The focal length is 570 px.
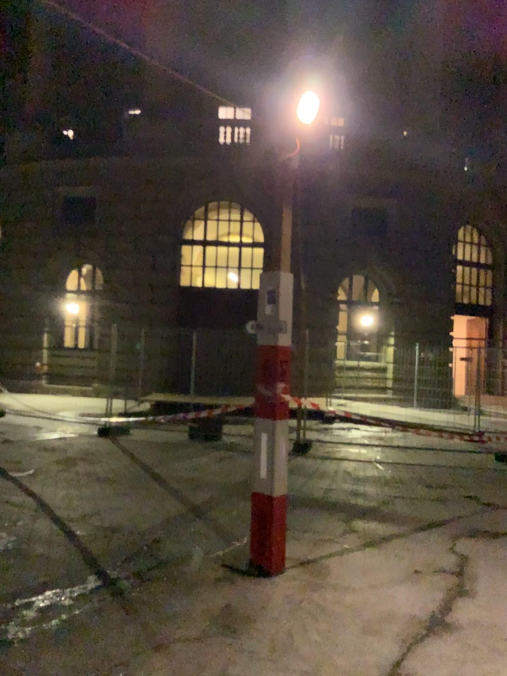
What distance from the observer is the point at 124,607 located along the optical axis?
309 cm

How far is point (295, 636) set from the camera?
9.41ft

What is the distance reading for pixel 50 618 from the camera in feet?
9.53

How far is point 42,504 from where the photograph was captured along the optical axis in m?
4.86

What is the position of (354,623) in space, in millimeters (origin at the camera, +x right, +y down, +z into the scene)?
(546, 1575, 3049)

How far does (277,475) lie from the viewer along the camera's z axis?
3850 millimetres

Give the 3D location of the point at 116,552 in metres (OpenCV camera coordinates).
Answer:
(-0.94, 1.53, 3.91)

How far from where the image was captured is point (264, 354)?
3793 millimetres

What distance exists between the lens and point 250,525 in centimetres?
382

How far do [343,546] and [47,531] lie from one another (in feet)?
7.37

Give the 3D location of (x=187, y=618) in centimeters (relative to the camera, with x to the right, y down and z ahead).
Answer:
(-35, 153, 301)

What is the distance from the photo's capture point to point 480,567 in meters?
4.05

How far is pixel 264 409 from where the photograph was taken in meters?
3.82

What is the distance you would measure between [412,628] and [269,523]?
1.09 metres
